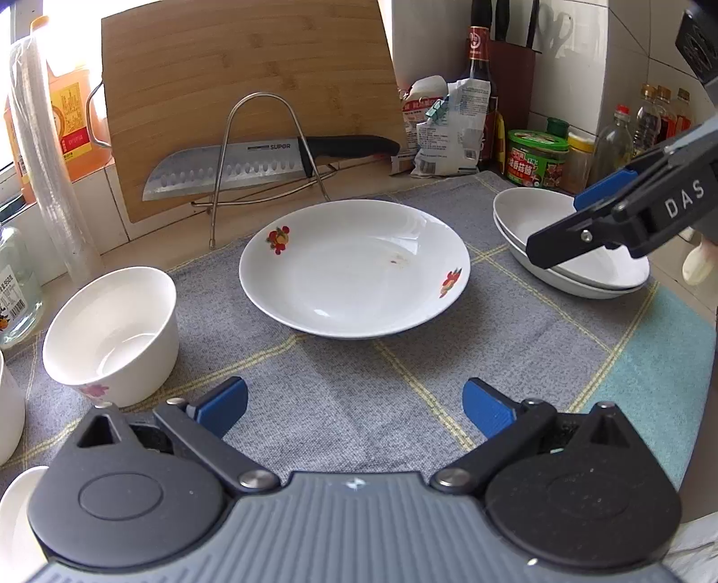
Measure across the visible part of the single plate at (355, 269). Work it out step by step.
Physical size ≈ 17.4 cm
Edges: (238, 269), (470, 269)
Size in the image = 470 - 238 = 232 px
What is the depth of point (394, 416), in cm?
18.8
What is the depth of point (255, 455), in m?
0.169
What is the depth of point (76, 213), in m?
0.259
